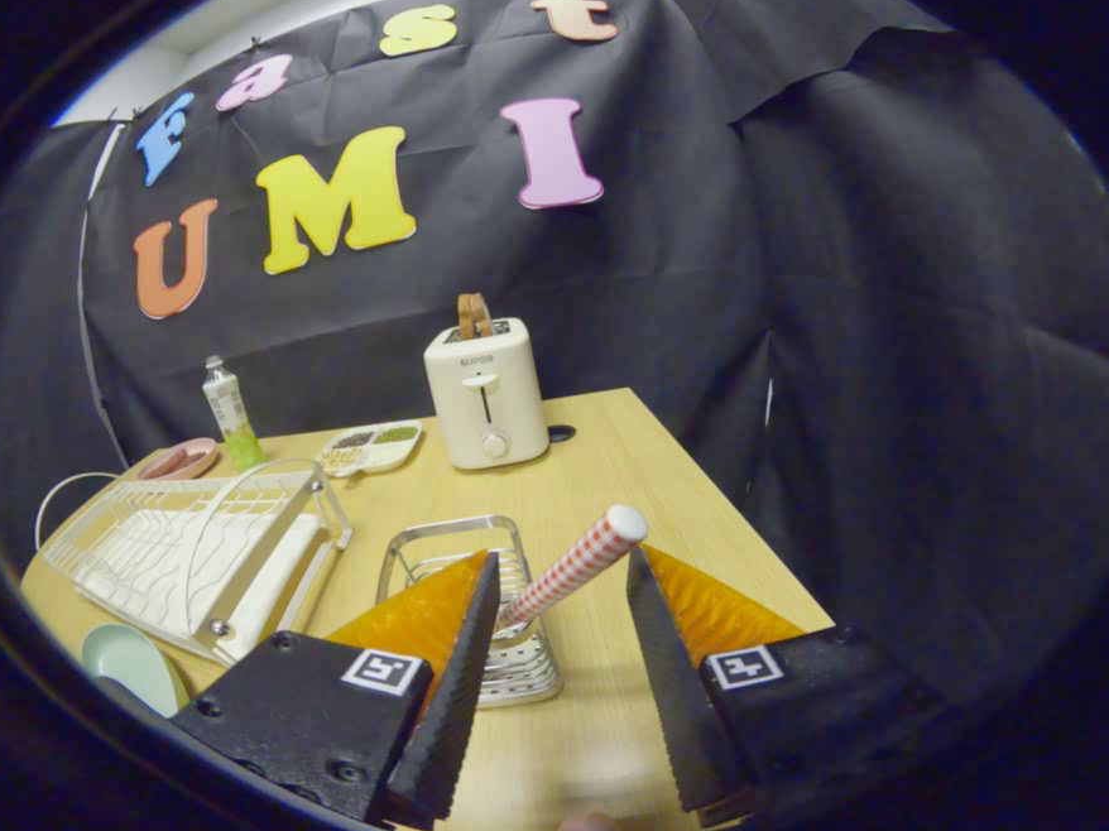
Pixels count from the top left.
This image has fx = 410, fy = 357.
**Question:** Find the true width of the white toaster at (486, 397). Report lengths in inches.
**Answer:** 4.5 in.

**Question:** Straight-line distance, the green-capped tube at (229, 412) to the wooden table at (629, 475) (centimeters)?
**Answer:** 57.4 cm.

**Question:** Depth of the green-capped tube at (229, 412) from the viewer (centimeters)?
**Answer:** 45.2 cm.

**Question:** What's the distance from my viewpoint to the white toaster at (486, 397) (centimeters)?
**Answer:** 42.5 cm.

